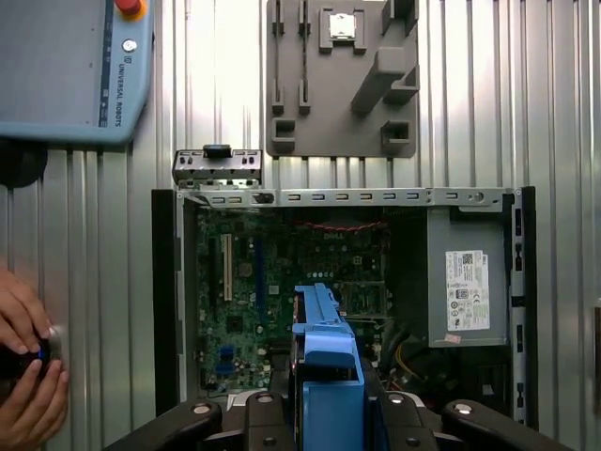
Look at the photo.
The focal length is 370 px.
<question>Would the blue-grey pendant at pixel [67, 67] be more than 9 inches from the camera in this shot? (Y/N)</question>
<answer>Y</answer>
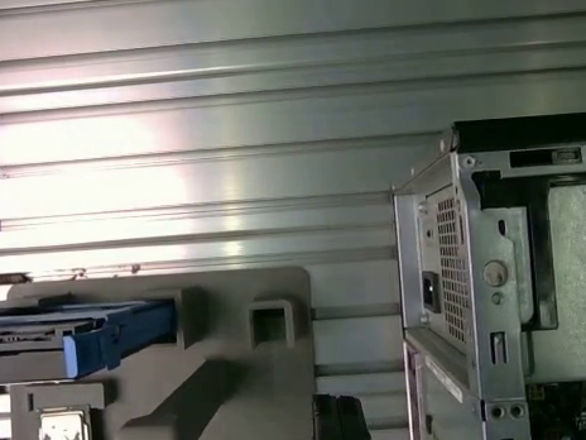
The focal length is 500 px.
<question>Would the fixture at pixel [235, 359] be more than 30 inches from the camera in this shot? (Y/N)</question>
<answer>N</answer>
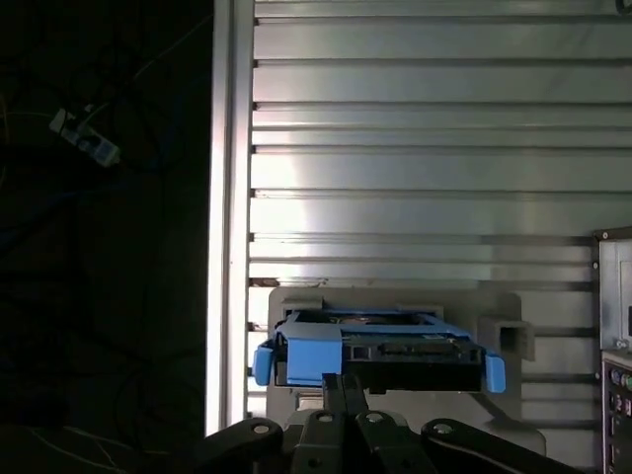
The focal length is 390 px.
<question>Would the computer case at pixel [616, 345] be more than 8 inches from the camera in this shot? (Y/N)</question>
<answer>Y</answer>
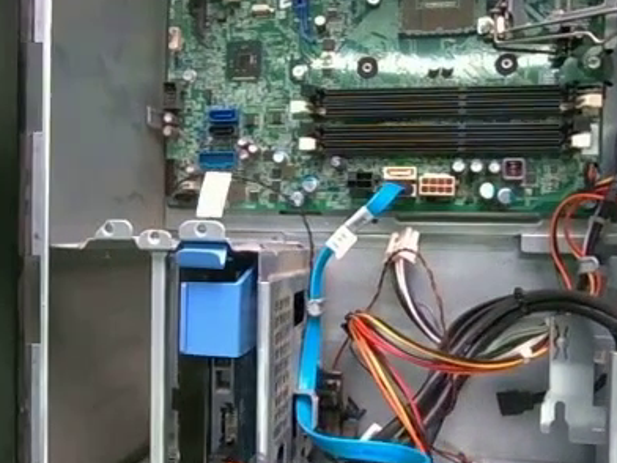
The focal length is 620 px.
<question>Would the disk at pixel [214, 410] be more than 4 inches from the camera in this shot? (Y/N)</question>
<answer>Y</answer>
